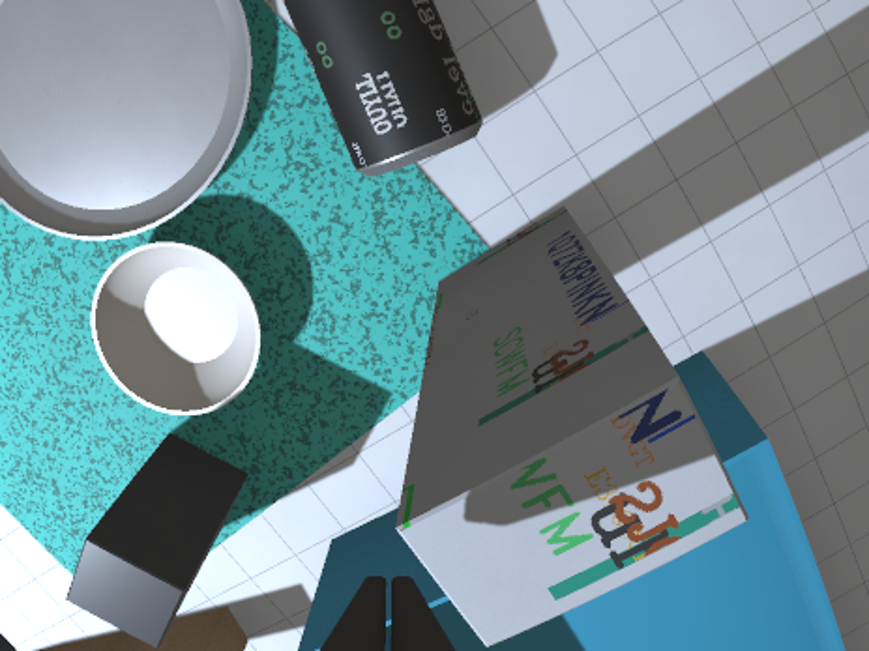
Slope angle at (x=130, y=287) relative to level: 53 deg
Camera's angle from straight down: 18 deg
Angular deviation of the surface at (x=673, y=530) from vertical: 90 deg
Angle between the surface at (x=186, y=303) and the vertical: 90 deg
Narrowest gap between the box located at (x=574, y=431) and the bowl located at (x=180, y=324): 0.076 m
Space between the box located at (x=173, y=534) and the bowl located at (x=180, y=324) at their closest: 0.025 m
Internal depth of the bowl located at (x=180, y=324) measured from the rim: 0.024 m
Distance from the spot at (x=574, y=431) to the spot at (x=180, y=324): 0.252 m
